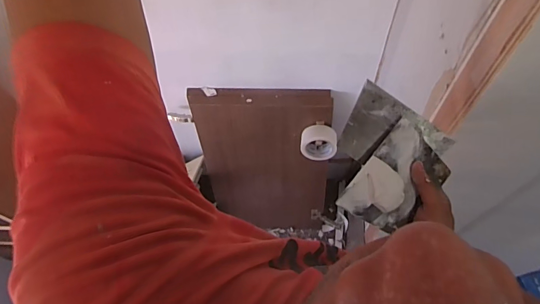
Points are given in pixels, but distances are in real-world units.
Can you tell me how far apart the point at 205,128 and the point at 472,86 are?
2.608ft

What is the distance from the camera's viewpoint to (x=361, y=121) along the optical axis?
54.1 centimetres

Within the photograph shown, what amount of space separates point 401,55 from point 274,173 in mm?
565

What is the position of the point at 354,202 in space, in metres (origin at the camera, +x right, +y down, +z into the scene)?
(0.108, 0.065, 0.502)

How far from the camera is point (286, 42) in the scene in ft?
3.00

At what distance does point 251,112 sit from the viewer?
109.6 cm

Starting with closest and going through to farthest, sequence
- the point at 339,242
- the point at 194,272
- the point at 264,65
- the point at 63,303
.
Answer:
the point at 63,303
the point at 194,272
the point at 264,65
the point at 339,242

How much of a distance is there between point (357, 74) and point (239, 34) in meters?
0.31

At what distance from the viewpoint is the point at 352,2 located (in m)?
0.79

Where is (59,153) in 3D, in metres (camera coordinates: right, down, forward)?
(-0.115, 0.001, 0.216)

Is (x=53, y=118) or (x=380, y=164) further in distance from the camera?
(x=380, y=164)

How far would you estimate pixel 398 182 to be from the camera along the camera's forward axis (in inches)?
19.57

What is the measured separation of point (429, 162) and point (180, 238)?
38.7cm

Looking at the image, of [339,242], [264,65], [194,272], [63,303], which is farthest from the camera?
[339,242]

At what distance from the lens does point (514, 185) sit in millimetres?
758

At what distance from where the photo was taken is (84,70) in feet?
0.75

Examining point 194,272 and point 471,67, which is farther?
point 471,67

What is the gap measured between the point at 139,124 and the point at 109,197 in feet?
0.17

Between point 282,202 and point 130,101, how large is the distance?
120.6 cm

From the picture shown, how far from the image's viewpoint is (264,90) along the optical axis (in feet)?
3.50

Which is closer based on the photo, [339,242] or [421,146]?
[421,146]

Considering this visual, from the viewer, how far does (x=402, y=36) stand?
0.90 meters

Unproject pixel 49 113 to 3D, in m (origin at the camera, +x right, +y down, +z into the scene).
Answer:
(-0.124, -0.022, 0.222)
